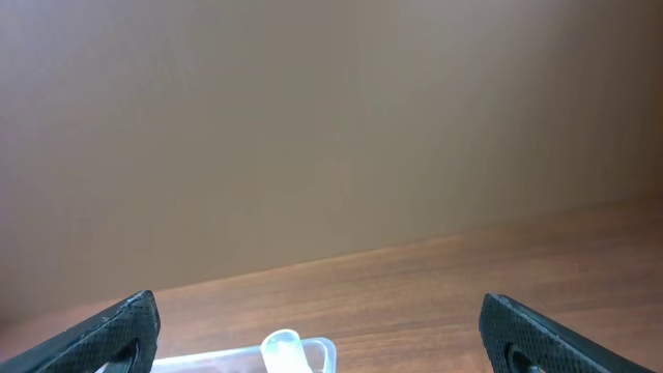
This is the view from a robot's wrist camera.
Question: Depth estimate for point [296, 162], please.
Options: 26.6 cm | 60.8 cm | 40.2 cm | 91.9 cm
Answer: 60.8 cm

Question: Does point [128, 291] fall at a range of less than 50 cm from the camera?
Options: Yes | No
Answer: No

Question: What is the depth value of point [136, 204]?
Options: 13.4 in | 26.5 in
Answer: 26.5 in

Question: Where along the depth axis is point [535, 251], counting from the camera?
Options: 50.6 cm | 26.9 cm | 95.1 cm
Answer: 50.6 cm

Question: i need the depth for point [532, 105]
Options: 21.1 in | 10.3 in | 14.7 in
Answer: 21.1 in

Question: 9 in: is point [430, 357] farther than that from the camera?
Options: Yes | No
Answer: Yes

